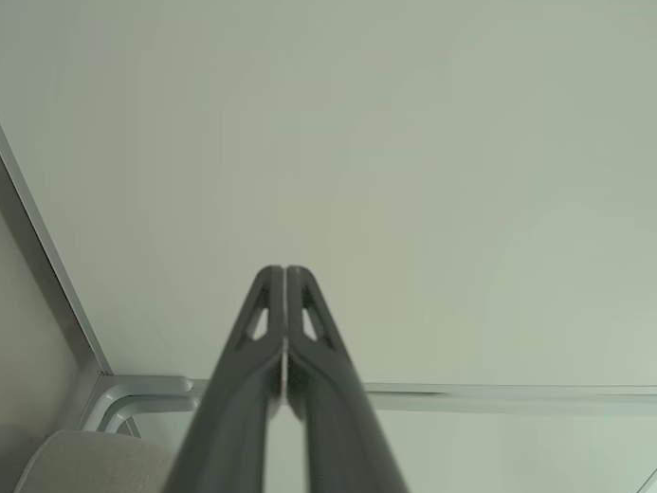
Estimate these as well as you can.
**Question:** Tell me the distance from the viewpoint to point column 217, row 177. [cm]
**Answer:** 60.3

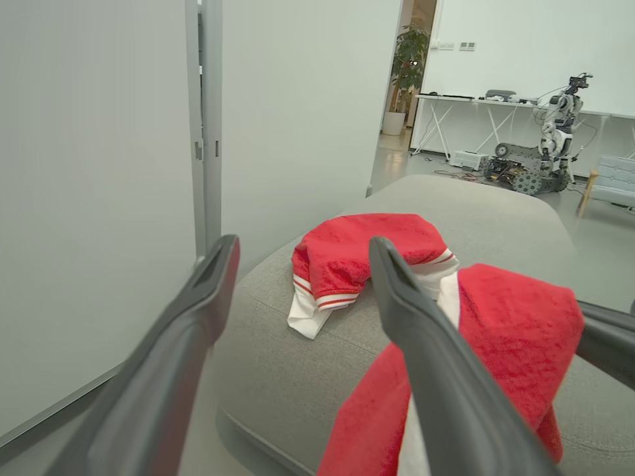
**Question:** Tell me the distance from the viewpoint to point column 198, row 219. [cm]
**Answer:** 69.9

